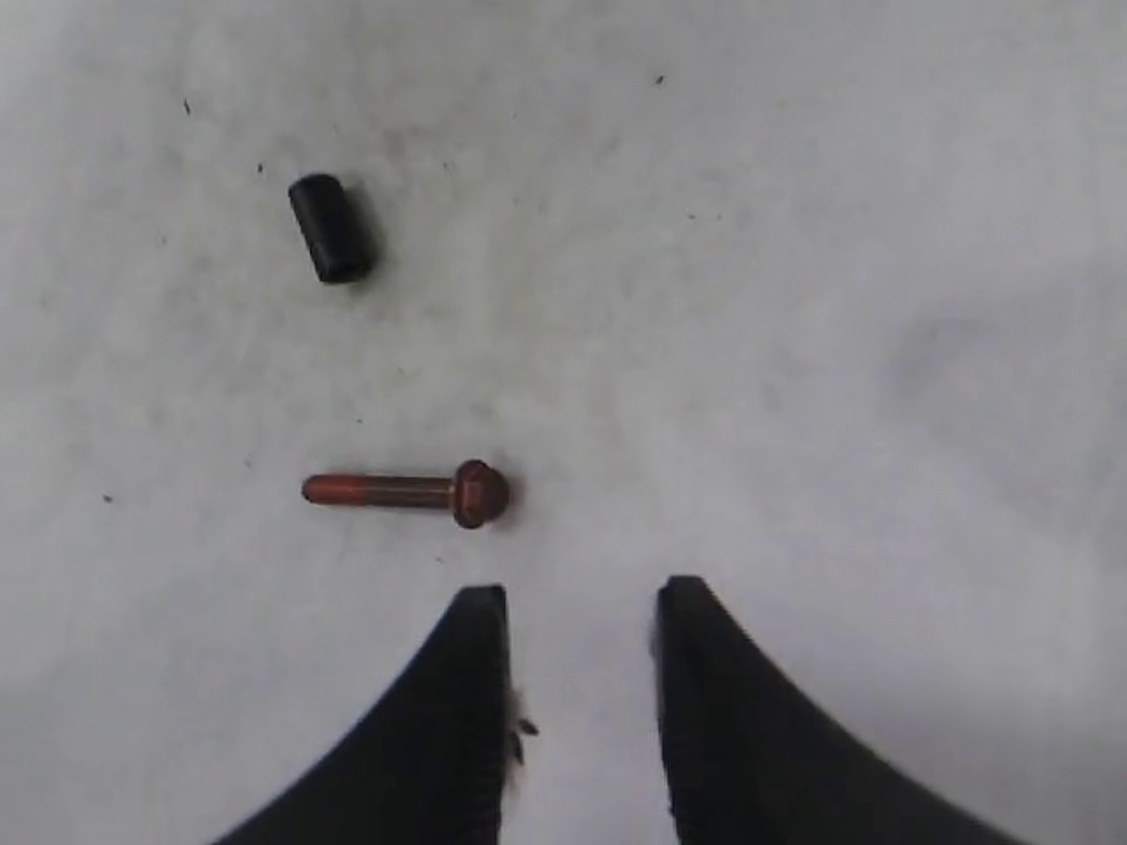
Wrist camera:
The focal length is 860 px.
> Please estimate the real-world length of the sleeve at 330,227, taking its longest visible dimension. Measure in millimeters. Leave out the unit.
34
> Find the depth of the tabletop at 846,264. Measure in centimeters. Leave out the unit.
21.9
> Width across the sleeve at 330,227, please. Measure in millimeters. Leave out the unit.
20
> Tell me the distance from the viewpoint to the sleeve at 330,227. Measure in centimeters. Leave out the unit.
26.6
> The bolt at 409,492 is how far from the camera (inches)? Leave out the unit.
10.0
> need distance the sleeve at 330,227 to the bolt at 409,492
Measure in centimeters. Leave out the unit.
8.5
